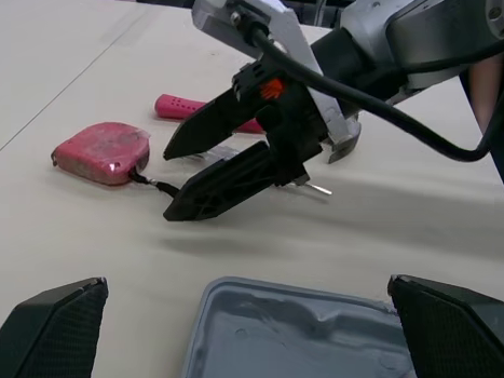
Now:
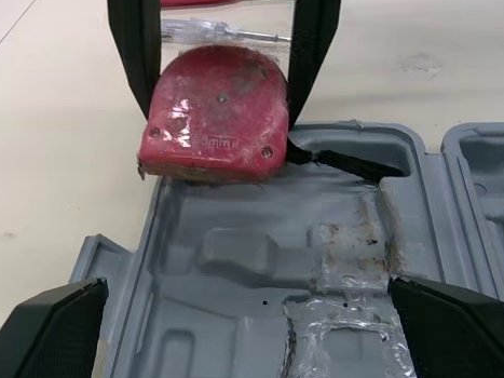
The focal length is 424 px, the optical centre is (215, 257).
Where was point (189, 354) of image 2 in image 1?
out of view
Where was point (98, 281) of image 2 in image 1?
on the gripper
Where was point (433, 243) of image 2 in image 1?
out of view
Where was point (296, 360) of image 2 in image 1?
out of view
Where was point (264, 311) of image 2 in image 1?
out of view
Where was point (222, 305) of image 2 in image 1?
out of view
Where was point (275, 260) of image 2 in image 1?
out of view
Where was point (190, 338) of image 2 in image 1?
out of view
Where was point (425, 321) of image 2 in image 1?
on the gripper
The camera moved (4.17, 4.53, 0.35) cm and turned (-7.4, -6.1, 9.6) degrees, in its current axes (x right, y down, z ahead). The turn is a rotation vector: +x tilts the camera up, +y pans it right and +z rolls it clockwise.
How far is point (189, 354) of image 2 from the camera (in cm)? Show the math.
Same point in image 1: out of view, so can't triangulate
Estimated depth ≈ 16.2 cm
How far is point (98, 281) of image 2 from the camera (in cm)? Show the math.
Same point in image 1: it moves with the camera, so can't triangulate
Estimated depth ≈ 9.7 cm
